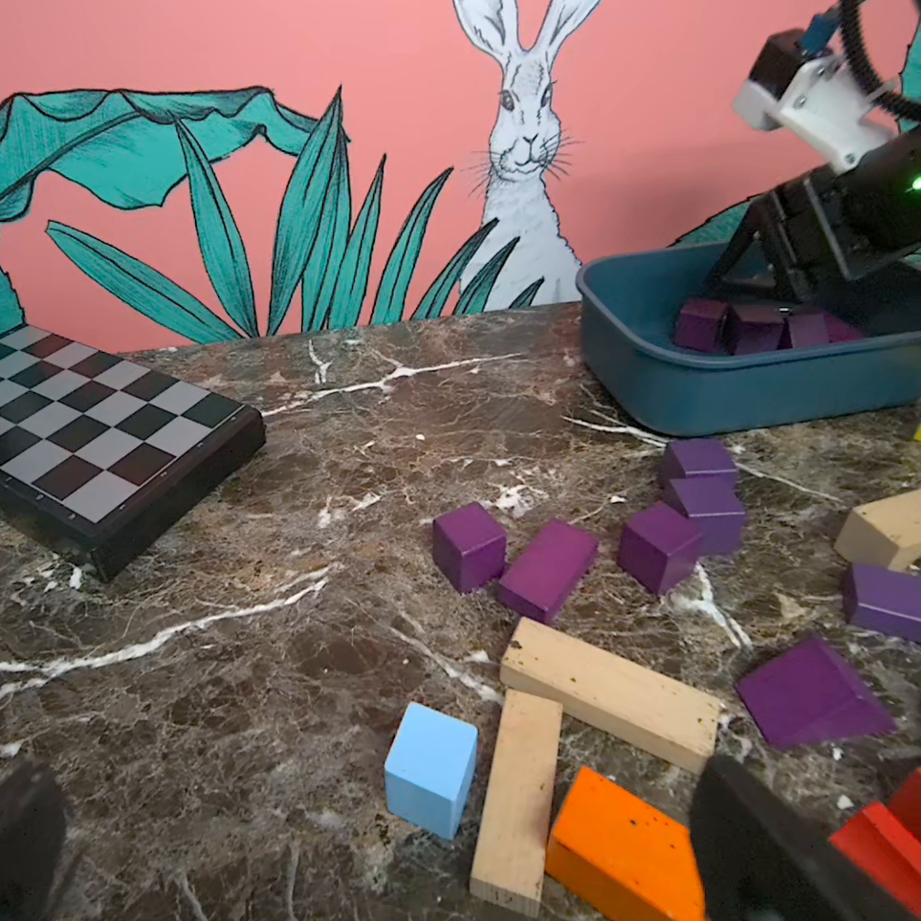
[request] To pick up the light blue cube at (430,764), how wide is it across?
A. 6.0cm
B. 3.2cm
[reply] B
